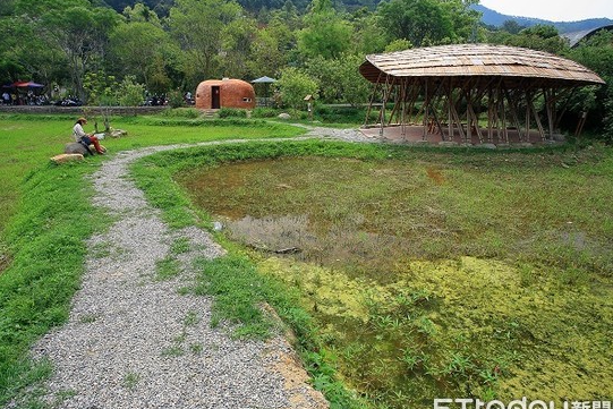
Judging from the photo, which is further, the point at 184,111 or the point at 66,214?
the point at 184,111

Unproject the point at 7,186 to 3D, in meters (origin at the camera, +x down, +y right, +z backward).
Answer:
(-0.57, -9.49, -11.99)

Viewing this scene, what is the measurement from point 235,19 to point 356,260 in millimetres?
45606

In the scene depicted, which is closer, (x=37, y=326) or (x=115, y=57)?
(x=37, y=326)

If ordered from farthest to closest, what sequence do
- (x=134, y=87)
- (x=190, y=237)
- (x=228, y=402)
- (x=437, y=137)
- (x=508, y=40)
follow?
1. (x=508, y=40)
2. (x=134, y=87)
3. (x=437, y=137)
4. (x=190, y=237)
5. (x=228, y=402)

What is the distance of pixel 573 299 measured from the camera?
684cm

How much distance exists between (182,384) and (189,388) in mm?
100

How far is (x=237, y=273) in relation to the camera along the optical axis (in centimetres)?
655

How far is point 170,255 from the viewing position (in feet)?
23.8

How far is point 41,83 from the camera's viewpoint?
40771mm

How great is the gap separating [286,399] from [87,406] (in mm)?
1995

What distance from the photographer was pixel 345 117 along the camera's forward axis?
31.3 m

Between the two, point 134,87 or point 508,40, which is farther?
point 508,40

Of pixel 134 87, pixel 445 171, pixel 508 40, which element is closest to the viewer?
pixel 445 171

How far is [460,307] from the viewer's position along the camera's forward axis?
21.5 feet

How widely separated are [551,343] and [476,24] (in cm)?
5885

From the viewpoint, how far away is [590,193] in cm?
1260

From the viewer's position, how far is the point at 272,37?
151 feet

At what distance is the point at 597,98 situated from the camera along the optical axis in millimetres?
21657

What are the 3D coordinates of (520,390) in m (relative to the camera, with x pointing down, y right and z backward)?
(2.32, 2.67, -4.81)

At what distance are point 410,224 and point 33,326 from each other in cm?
821

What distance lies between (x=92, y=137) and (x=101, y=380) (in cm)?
1350

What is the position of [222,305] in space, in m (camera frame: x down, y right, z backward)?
(1.48, -1.23, -5.59)
